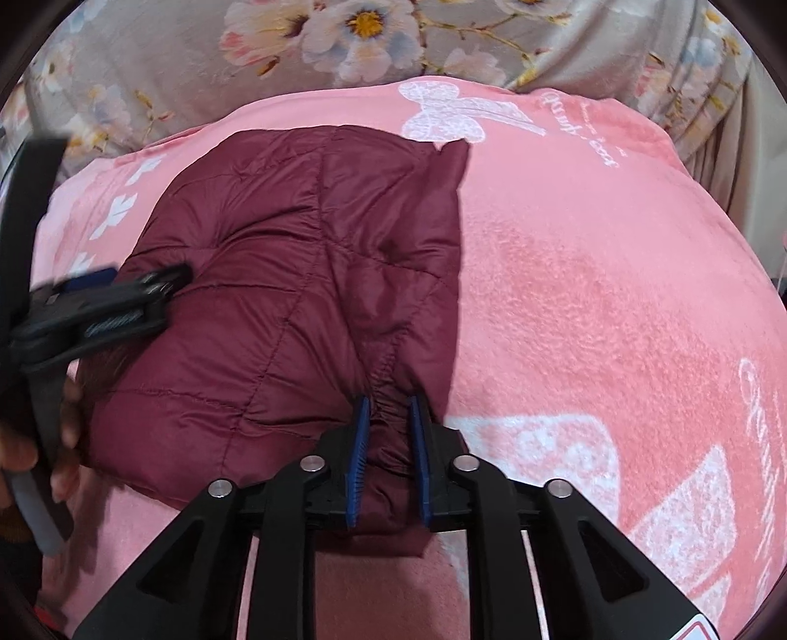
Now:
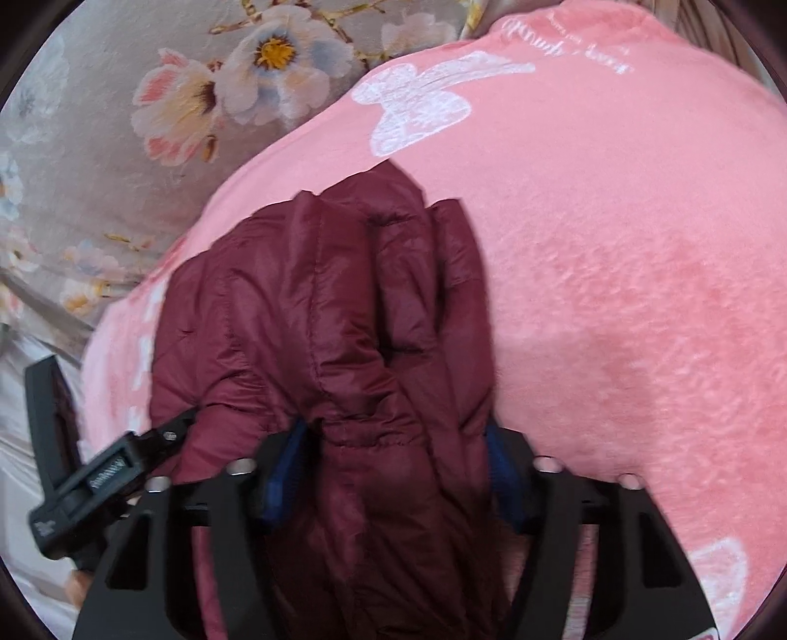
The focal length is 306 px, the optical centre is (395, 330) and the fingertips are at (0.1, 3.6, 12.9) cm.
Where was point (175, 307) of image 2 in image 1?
[233, 154]
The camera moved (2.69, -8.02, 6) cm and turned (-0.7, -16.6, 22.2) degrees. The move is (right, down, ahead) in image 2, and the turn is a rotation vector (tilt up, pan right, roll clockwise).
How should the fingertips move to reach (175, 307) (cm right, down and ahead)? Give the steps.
Same point in image 1: (233, 154)
Lens distortion: too large to triangulate
Depth ≈ 16.9 cm
Right of the camera ≈ -15.0 cm
Down from the camera ≈ -1.5 cm
Offset = (right, down, depth) - fingertips = (-15.0, -1.5, 16.9) - (0.1, 3.6, 12.9) = (-15.1, -5.1, 4.0) cm
If I closed now, would that point be between the fingertips? no
